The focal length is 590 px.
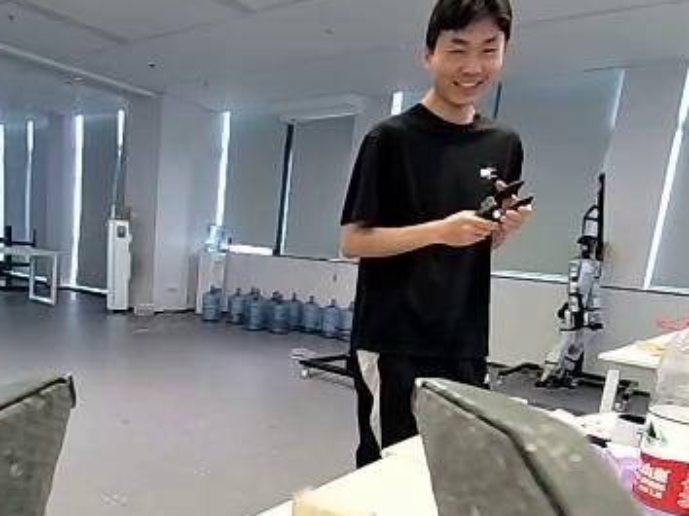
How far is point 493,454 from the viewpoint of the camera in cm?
7.3

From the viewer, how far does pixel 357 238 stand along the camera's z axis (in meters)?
1.486

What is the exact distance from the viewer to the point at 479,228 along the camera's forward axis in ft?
4.508

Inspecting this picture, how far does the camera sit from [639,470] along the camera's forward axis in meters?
0.779

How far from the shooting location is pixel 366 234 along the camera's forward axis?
1.473 metres
